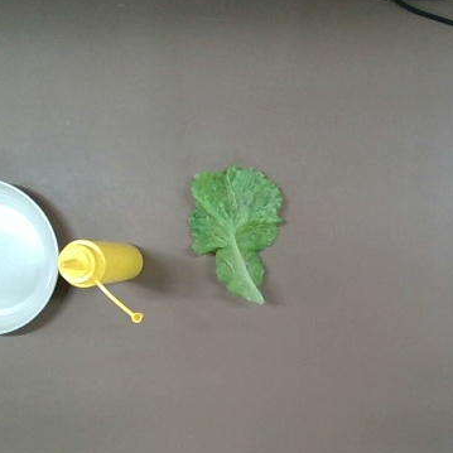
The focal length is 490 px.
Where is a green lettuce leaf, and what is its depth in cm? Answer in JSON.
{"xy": [235, 220], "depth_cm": 59.4}
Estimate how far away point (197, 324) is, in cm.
63.1
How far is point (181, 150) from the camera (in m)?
0.61
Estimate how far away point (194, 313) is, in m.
0.63
